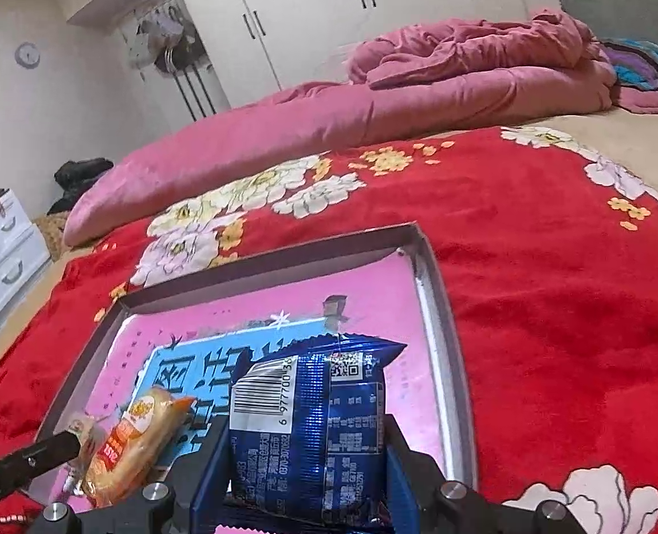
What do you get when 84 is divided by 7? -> It equals 12
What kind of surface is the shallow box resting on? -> A bed with a red floral blanket
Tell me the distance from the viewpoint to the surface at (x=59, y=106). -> About 1822 millimeters
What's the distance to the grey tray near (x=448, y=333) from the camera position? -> About 178 millimeters
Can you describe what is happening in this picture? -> A black gripper holds a shiny blue packet above a shallow open box with a pink inside, which sits on a red floral blanket.
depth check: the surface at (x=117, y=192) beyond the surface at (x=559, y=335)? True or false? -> True
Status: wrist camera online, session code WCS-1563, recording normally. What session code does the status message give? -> The session code is WCS-1563.
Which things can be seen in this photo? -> A blue packet, a wrapped snack, a shallow box, a red floral blanket, pink bedding, white cabinets and a gripper.
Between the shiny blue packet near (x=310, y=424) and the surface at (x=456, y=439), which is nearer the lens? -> The shiny blue packet near (x=310, y=424)
